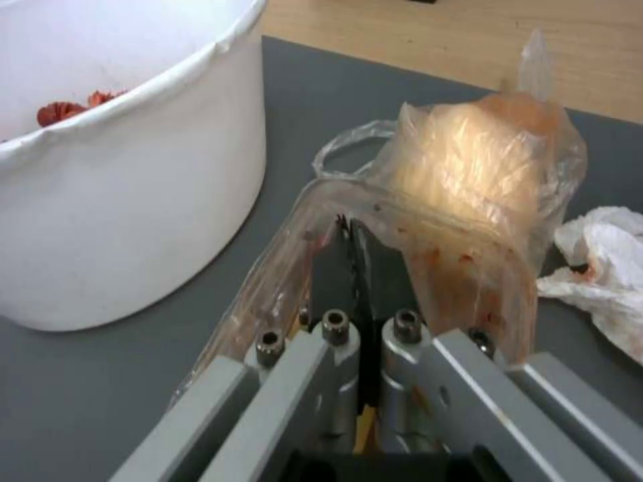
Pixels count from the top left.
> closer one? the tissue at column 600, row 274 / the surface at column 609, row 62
the tissue at column 600, row 274
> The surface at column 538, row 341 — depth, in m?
0.146 m
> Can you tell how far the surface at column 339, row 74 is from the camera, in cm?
32.2 cm
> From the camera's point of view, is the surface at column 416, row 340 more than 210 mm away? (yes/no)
no
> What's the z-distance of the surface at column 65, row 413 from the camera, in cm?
14.9 cm
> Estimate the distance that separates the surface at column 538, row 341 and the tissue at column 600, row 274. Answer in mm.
32 mm
